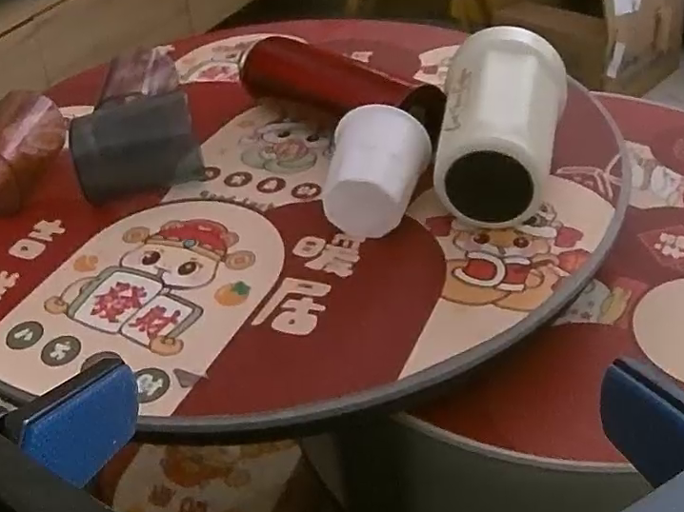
Query: What's the actual width across the small white plastic cup at [384, 147]?
(A) 5.6 centimetres
(B) 10.4 centimetres
Result: (A) 5.6 centimetres
Query: real length of the small white plastic cup at [384, 147]?
(A) 8.9 centimetres
(B) 5.9 centimetres
Result: (A) 8.9 centimetres
